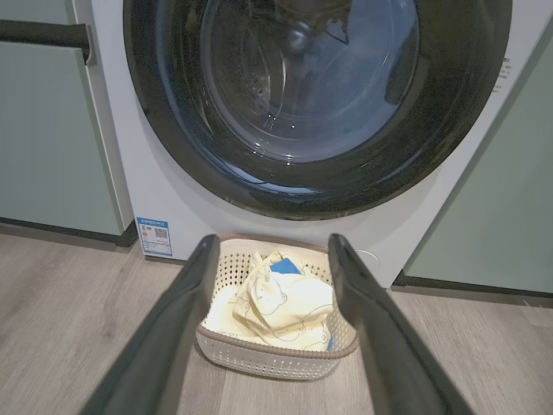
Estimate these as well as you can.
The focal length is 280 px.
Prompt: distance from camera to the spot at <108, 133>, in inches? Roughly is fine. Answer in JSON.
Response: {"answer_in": 19}

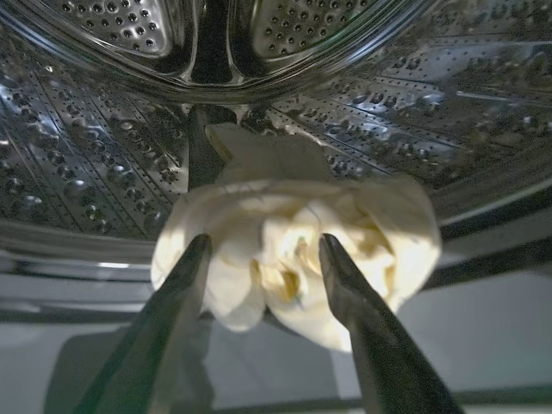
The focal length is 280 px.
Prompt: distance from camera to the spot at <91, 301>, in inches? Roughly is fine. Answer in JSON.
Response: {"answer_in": 6}

